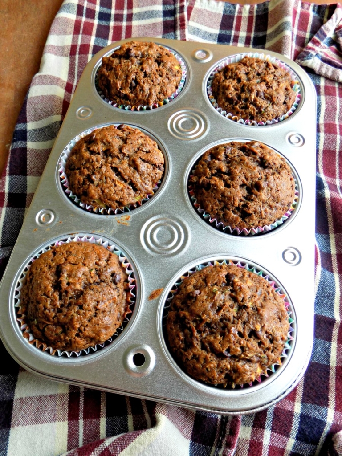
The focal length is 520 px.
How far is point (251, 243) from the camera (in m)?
0.296
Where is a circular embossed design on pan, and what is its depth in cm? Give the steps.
Location: (164, 235)
Endpoints: (140, 233), (189, 238)
Span in the image = √((189 − 140)² + (238 − 233)²) = 49 px
Physical span ≈ 2.8 cm
Depth = focal length × physical span ÷ span in the image = 520 × 2.8 ÷ 49 = 29.7 cm
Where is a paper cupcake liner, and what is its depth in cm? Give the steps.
Location: (273, 286)
Endpoints: (197, 265), (282, 363)
Span in the image = √((282 − 197)² + (363 − 265)²) = 130 px
Physical span ≈ 7.2 cm
Depth = focal length × physical span ÷ span in the image = 520 × 7.2 ÷ 130 = 28.8 cm
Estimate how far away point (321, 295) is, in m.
0.327
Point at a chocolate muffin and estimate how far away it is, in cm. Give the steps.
Location: (226, 325)
Endpoints: (168, 315), (286, 335)
Span in the image = √((286 − 168)² + (335 − 315)²) = 120 px
Physical span ≈ 6.2 cm
Depth = focal length × physical span ÷ span in the image = 520 × 6.2 ÷ 120 = 26.9 cm
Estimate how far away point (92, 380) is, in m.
0.266
